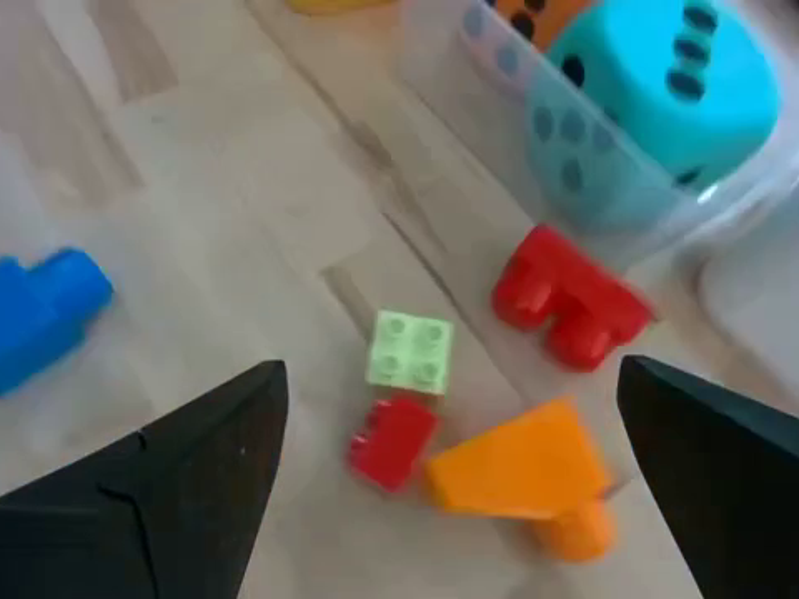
Which direction should a lid resting on the blue block located at (2, 323) be shifted in the image to cover the red block located at (553, 283) instead, left or right?
=> right
If the blue block located at (2, 323) were knocked directly away from the light green block located at (411, 338), would it slide toward the right or left edge of the picture?
=> left
If you walked around to the far side and faced the camera, would the red block located at (553, 283) be on your left or right relative to the light green block located at (411, 338)?
=> left
